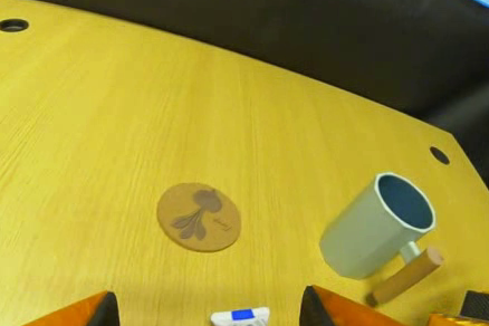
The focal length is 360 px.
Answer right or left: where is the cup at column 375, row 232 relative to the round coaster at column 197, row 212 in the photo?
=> right
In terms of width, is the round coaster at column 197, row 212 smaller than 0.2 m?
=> yes
